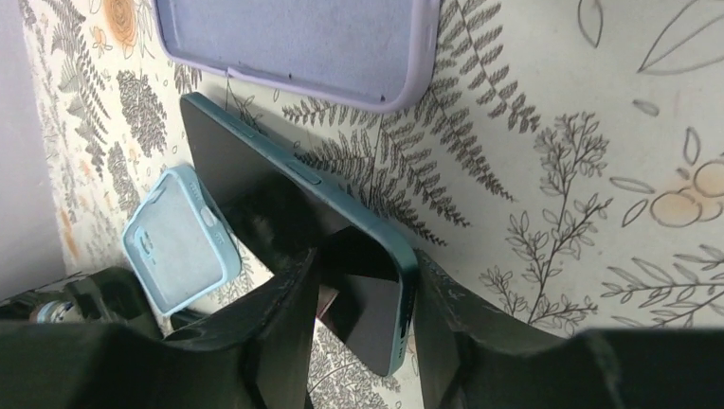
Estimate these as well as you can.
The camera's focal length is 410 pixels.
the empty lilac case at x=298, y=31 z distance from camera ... 15.1 cm
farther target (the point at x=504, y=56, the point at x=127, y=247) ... The point at x=127, y=247
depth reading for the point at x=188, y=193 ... 23.9 cm
